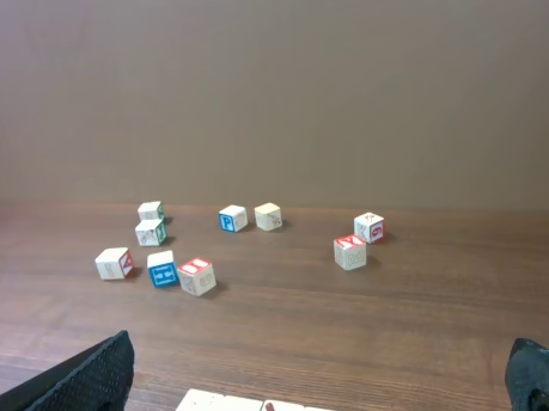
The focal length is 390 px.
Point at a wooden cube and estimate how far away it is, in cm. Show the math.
Position in the image: (349, 245)
Opposite edges: (348, 236), (352, 268)
Span in the image = √((352 - 348)² + (268 - 236)²) = 32 px
Physical span ≈ 3.9 cm
Distance = focal length × physical span / span in the image = 390 × 3.9 / 32 = 47.5 cm
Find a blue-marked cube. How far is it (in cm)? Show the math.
Position in the image: (163, 274)
Opposite edges: (158, 252), (165, 286)
Span in the image = √((165 - 158)² + (286 - 252)²) = 35 px
Physical span ≈ 4.2 cm
Distance = focal length × physical span / span in the image = 390 × 4.2 / 35 = 46.8 cm
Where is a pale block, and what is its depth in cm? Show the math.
Position in the image: (195, 270)
Opposite edges: (180, 285), (214, 268)
Span in the image = √((214 - 180)² + (285 - 268)²) = 38 px
Physical span ≈ 4.3 cm
Distance = focal length × physical span / span in the image = 390 × 4.3 / 38 = 44.1 cm
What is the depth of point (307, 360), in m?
0.346
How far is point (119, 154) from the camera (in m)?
0.698
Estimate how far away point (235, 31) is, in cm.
56.5
